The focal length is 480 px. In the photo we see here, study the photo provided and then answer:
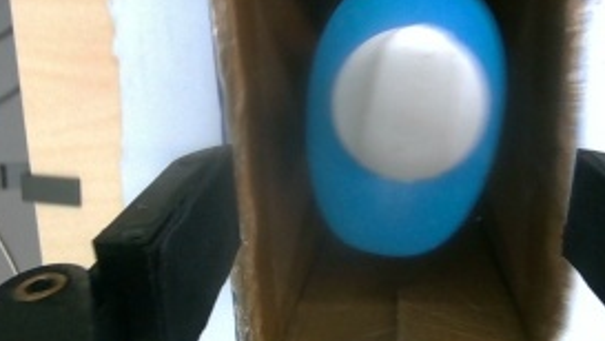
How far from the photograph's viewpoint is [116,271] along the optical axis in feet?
0.23

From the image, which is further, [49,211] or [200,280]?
[49,211]

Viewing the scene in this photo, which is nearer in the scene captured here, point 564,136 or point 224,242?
point 224,242

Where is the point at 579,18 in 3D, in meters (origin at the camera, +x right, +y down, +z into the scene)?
(0.072, -0.039, 0.116)

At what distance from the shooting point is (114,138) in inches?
13.77

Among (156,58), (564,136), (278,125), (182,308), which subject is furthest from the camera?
(156,58)

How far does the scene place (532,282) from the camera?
14.3 centimetres

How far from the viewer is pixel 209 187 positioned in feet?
0.28

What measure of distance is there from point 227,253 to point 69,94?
0.982ft

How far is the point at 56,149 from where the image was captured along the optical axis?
14.23 inches

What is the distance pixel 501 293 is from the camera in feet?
0.53

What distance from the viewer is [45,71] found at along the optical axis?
0.35 meters

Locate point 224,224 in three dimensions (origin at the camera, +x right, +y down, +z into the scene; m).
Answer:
(-0.015, 0.010, 0.096)

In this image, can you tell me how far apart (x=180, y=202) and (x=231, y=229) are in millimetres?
23

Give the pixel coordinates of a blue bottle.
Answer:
(404,129)

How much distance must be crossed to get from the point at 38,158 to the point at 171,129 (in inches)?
4.43

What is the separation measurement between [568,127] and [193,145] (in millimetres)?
247

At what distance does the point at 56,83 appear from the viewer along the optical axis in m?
0.35
